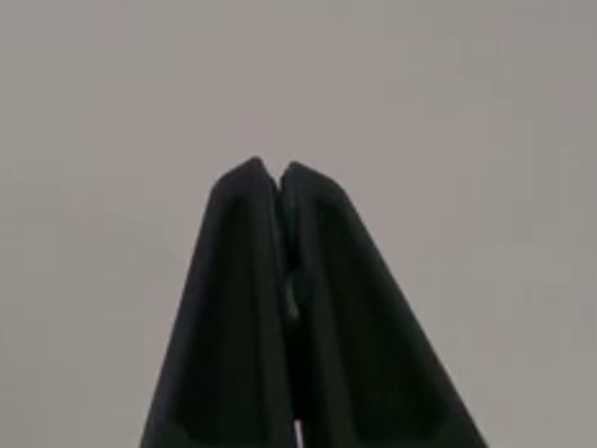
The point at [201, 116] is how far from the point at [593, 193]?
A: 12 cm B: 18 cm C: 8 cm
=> B
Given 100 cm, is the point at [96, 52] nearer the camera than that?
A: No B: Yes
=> B
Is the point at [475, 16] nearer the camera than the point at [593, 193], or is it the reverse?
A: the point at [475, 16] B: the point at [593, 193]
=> B
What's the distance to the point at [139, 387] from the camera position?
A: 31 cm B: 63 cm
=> A
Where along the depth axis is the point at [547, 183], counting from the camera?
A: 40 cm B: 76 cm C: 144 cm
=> A
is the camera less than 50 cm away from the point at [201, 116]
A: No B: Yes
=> B
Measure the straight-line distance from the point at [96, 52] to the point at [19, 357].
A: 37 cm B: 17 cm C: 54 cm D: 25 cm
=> B
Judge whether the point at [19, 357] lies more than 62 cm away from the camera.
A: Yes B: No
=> B
